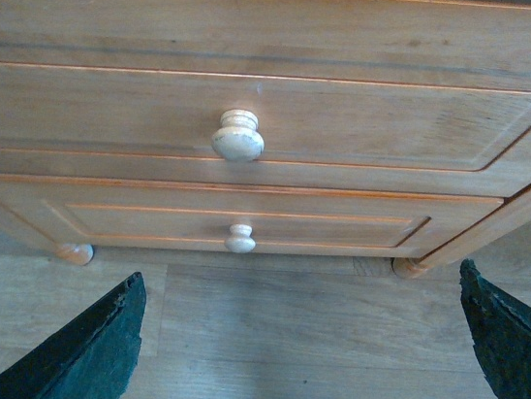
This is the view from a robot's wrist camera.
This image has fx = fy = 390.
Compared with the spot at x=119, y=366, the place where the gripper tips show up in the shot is higher.
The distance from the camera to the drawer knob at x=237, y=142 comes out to 6.8 inches.
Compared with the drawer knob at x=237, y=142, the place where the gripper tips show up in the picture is lower.
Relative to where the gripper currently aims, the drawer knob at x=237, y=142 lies 0.8 inches to the left and 0.2 inches up.
